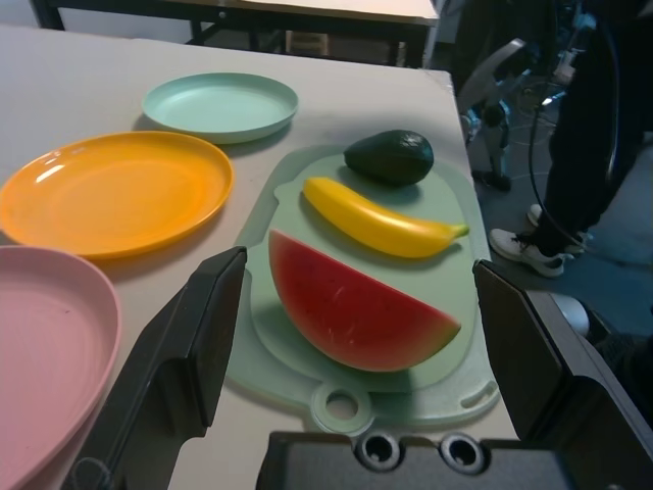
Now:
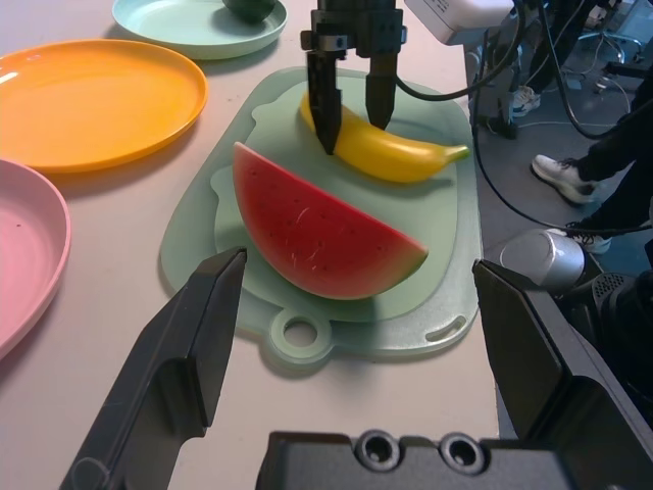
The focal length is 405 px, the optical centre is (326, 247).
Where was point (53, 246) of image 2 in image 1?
[102, 330]
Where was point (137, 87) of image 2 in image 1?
[167, 173]
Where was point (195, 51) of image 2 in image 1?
[216, 137]
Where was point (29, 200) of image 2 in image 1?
[77, 287]
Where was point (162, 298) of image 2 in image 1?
hidden
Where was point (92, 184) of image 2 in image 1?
[131, 267]
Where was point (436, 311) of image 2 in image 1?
[467, 377]
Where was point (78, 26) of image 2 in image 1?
[110, 120]
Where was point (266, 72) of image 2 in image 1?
[283, 153]
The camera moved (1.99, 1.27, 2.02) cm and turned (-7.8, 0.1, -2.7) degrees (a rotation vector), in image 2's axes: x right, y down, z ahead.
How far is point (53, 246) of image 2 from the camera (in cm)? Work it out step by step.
Match in image 1: (102, 330)
Lens distortion: small
With the camera's turn undone = (102, 330) rotated by (7.8, -0.1, 2.7) degrees = (102, 263)
Parallax in x = 102 - 53 = 49 px
Pixels from centre = 102 - 326 = -224 px
Depth = (focal length × move right - pixels from centre × move ahead) / parallax = (405 × 1.99 - (-224) × 2.02) / 49 = (805.95 - (-452.48)) / 49 = 1258.43 / 49 = 25.7 cm
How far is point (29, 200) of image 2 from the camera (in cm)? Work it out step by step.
Match in image 1: (77, 287)
Lens distortion: small
With the camera's turn undone = (77, 287) rotated by (7.8, -0.1, 2.7) degrees = (76, 220)
Parallax in x = 76 - 29 = 47 px
Pixels from centre = 76 - 326 = -250 px
Depth = (focal length × move right - pixels from centre × move ahead) / parallax = (405 × 1.99 - (-250) × 2.02) / 47 = (805.95 - (-505)) / 47 = 1310.95 / 47 = 27.9 cm
